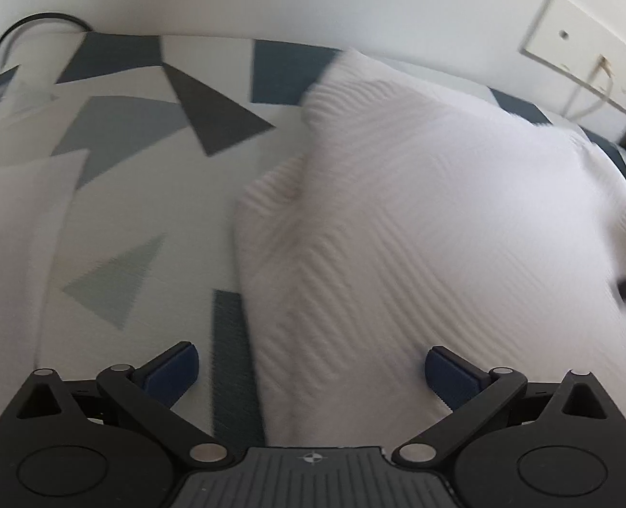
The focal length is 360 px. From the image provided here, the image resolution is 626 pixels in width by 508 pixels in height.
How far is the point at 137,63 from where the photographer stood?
0.869 feet

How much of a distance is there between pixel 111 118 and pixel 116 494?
25.9 centimetres

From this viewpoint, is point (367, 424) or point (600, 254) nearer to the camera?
point (367, 424)

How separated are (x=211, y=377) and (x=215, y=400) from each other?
1.1 cm

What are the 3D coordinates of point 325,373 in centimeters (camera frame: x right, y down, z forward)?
(0.5, 4.8, 13.9)

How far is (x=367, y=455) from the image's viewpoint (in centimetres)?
6.0

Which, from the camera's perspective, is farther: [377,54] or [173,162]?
[377,54]

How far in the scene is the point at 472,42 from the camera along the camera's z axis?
32.4cm

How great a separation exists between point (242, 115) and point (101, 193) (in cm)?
11.4

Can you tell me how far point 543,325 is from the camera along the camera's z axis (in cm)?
18.2

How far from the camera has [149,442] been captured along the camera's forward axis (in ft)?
0.197

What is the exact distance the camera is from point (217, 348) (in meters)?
0.158

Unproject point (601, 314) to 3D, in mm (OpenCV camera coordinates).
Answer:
(218, 44, 202)

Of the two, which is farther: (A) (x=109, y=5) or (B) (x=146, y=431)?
(A) (x=109, y=5)

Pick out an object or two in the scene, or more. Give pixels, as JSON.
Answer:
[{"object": "white textured garment", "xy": [430, 214]}, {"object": "black cable", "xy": [47, 16]}]

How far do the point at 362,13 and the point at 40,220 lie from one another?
338mm

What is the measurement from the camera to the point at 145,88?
0.808ft

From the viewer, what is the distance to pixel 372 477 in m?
0.054
